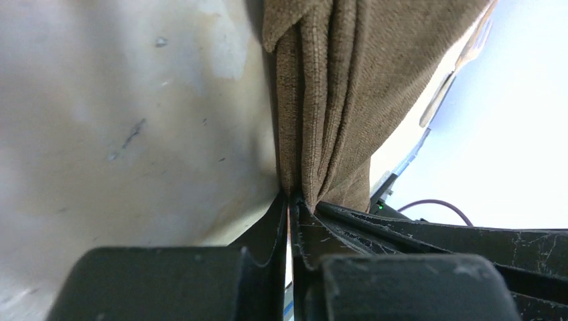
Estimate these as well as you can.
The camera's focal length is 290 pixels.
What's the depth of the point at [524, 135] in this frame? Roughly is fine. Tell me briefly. Along the camera's viewing axis, the point at [524, 135] is 55cm out.
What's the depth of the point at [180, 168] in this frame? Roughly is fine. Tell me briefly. Along the camera's viewing axis, the point at [180, 168] is 8cm out.
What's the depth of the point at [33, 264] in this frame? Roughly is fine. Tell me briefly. Along the camera's viewing axis, the point at [33, 264] is 6cm out.
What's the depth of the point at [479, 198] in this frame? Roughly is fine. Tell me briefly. Along the camera's viewing axis, the point at [479, 198] is 65cm out.
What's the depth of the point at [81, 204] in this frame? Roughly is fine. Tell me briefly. Along the camera's viewing axis, the point at [81, 204] is 6cm out.
